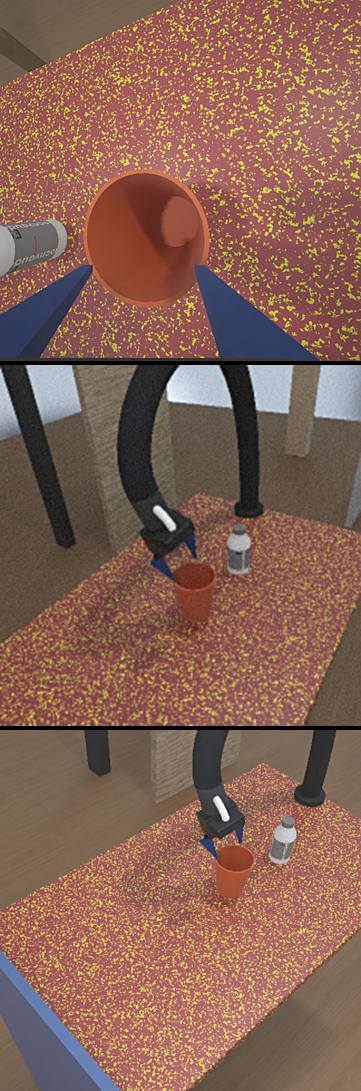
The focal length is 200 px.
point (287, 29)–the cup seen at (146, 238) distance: 27.9cm.
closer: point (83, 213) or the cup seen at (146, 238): The cup seen at (146, 238).
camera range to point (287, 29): 22.9cm.
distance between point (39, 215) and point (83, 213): 7.5cm.
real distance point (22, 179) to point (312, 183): 38.2cm.
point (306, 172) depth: 21.0cm.
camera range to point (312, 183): 20.8cm.
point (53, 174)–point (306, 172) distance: 31.8cm.
